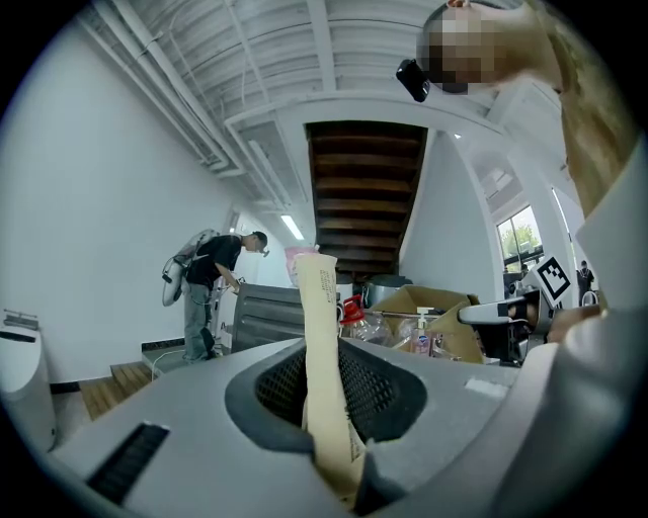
Question: Is the point at 279,171 nearer to the camera than the point at 397,191, or the other way round?
Answer: The point at 397,191.

Question: Which of the point at 318,310 and the point at 194,168 is at the greater distance from the camera?
Answer: The point at 194,168.

Question: Figure out the depth difference between the point at 220,316 and the closer point at 434,343
Roughly is fine.
Answer: 1.6 m.

Question: distance between the point at 433,140 and the point at 220,316? Roughly is fine.
Answer: 3.7 m.

Question: How far do you reckon the point at 279,171 is from the point at 397,191? Roughly is fine.
Answer: 1.7 m.

Question: How far is the point at 318,310 from the point at 434,343? Roughly is fine.
Answer: 0.6 m.

Question: Tell me how far into the scene the point at 433,140 sits, measured from the camera. Roughly is fine.
Answer: 1.3 m.

